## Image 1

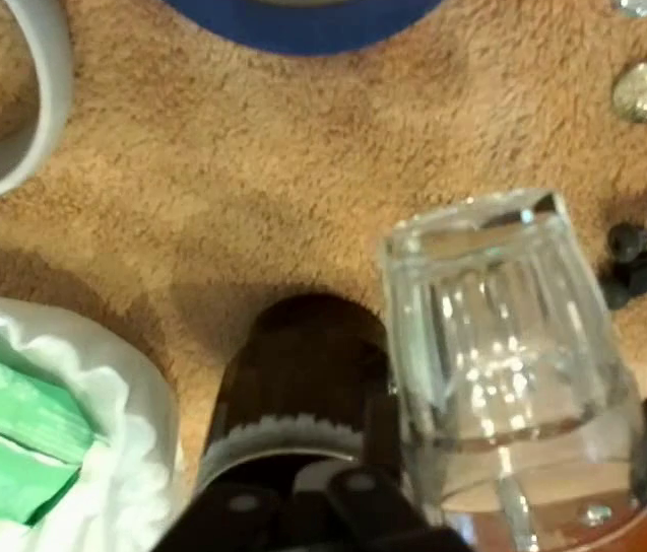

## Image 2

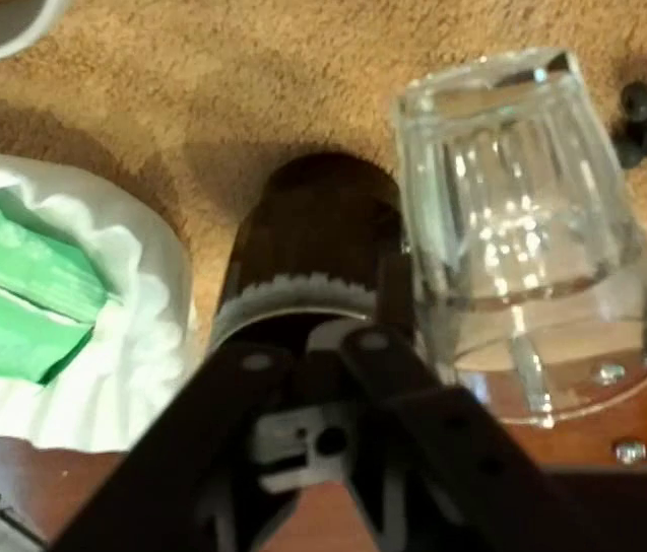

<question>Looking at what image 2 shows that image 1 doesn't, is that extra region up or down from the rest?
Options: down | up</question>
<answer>down</answer>
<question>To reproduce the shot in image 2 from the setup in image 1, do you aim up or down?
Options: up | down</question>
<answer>down</answer>
